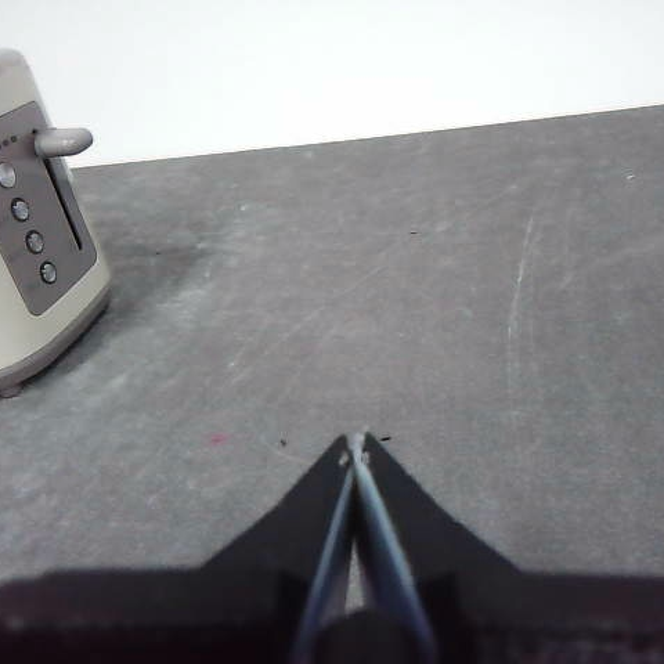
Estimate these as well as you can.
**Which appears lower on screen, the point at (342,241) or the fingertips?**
The fingertips.

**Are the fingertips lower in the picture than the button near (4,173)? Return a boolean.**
True.

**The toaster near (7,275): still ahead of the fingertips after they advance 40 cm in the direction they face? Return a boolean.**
False

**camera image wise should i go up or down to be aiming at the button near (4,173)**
Up.

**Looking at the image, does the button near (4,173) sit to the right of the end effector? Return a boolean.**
False

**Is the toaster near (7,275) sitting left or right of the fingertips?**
Left.

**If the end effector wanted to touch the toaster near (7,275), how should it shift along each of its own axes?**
19.9 cm left; 2.9 cm down; 24.1 cm forward.

